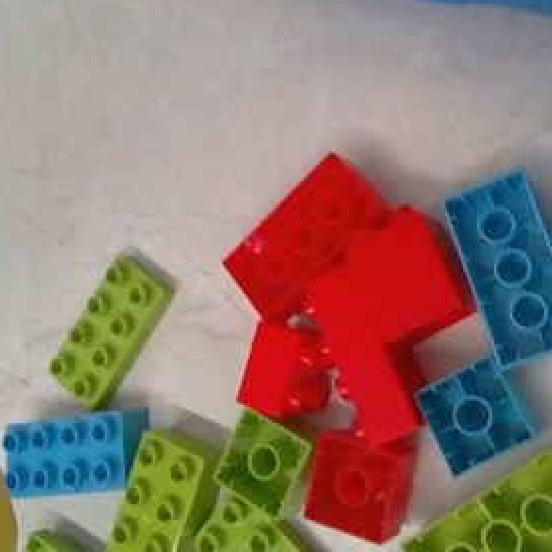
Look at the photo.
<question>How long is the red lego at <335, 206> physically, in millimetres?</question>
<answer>65 millimetres</answer>
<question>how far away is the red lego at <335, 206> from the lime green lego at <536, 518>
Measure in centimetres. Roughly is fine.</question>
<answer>13 centimetres</answer>
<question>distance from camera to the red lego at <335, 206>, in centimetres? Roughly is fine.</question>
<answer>31 centimetres</answer>
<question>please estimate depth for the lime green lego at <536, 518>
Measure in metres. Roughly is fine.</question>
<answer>0.26 metres</answer>
